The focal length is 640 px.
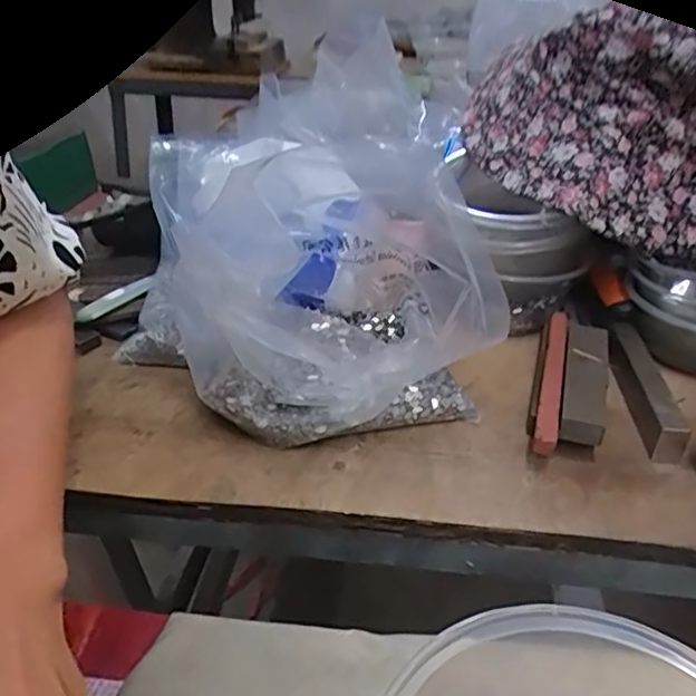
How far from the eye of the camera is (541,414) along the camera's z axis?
1.212 ft

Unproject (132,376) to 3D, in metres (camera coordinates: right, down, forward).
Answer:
(-0.148, 0.020, 0.436)

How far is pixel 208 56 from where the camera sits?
150.3cm

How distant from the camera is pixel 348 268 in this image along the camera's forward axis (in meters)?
0.441

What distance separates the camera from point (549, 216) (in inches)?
15.80

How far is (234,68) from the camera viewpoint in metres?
1.480

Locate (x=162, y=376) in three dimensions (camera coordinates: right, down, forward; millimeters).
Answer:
(-129, 20, 442)

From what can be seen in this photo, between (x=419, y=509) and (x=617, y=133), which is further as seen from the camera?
(x=617, y=133)

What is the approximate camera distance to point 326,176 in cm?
43.5

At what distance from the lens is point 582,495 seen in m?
0.349

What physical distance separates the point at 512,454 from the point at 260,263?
207mm

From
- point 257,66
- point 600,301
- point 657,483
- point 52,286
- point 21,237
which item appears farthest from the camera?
point 257,66

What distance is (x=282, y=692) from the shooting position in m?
0.283

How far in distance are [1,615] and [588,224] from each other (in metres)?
0.374

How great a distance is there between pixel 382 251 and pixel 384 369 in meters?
0.086

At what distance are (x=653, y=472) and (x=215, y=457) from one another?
0.818 feet

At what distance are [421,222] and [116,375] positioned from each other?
9.69 inches

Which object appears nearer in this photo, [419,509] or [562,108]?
[419,509]

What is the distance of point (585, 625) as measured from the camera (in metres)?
0.234

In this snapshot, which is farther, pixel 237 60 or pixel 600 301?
pixel 237 60

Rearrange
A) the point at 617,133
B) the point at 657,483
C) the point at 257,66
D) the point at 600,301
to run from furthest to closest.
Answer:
the point at 257,66 > the point at 600,301 > the point at 617,133 > the point at 657,483

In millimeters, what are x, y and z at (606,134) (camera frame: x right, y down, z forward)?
(161, -133, 397)

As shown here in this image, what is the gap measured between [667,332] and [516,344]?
0.102m
